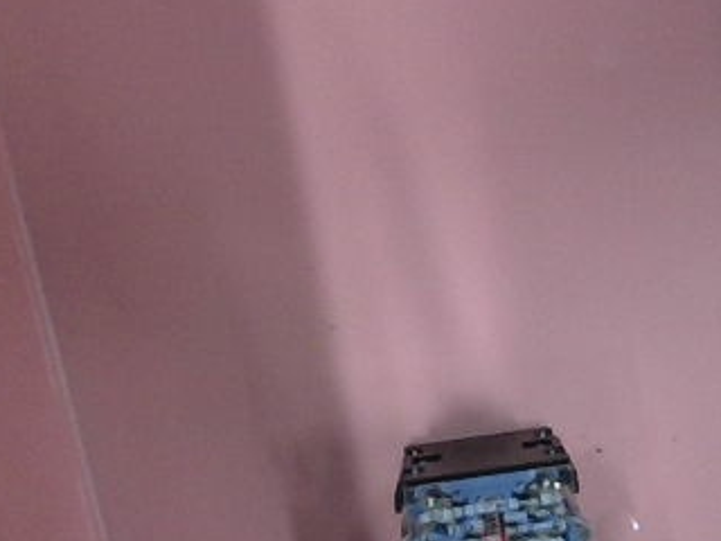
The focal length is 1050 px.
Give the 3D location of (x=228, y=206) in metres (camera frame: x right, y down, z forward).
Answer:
(-0.027, -0.013, 0.217)

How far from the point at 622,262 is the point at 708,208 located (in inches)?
0.82

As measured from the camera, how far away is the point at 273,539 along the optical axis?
0.223 metres

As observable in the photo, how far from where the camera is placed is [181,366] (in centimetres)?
22.0

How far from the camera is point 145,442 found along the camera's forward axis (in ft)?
0.727

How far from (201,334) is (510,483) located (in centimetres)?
7.1

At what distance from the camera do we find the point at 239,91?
215 mm

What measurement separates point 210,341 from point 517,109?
3.11 inches

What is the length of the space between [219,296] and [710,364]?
10.4cm

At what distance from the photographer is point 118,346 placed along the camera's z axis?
0.721 feet

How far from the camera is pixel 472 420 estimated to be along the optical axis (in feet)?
0.721

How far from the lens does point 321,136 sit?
215 mm

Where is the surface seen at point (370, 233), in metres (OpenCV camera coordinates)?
(0.002, -0.008, 0.217)

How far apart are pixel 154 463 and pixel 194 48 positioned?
8.5cm

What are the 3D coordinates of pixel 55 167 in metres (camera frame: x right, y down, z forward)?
(-0.061, -0.020, 0.217)

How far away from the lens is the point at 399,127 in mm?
214

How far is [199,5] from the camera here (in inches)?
8.39

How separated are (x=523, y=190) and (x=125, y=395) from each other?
3.66 inches
